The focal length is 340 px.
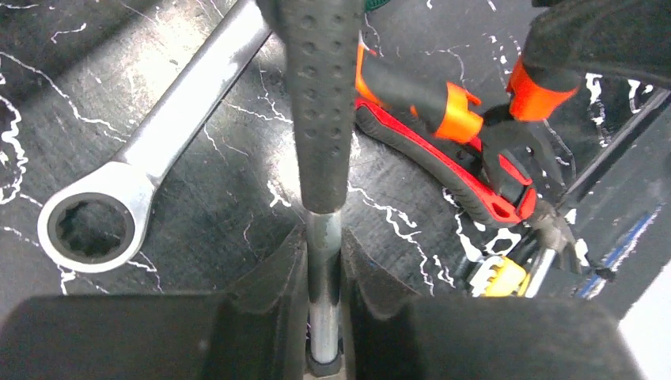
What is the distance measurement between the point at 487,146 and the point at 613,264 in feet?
0.678

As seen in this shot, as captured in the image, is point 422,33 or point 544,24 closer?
point 544,24

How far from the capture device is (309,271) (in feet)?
0.398

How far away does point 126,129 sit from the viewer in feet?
0.453

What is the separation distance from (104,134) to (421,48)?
6.06 inches

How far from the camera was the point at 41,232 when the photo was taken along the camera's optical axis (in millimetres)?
124

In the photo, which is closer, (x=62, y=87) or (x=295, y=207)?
(x=62, y=87)

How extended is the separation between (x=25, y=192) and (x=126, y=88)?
0.055 m

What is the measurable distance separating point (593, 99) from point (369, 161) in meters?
0.175

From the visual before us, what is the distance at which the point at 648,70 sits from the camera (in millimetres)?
86

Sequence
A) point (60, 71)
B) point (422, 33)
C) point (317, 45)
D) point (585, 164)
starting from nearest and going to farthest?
point (317, 45) → point (60, 71) → point (422, 33) → point (585, 164)

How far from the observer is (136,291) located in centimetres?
14.8

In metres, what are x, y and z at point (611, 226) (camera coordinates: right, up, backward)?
(0.218, -0.026, -0.262)

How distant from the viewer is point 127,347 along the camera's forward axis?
0.030 meters

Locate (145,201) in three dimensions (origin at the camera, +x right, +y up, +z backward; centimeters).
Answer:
(-7.2, -0.3, -13.4)

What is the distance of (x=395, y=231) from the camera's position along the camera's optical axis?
7.50 inches

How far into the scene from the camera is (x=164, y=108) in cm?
13.8
